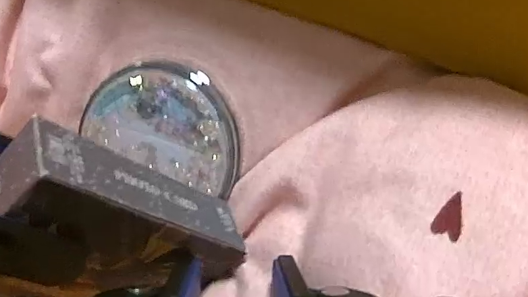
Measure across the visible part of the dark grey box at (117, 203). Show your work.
Physical size: about 3.3 cm
Edge pixels: (89, 266), (136, 163)
Size in the image = sqrt((136 - 89)^2 + (266 - 163)^2) = 113 px
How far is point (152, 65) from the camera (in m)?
0.196
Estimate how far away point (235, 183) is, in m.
0.182
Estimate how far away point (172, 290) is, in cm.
11.1
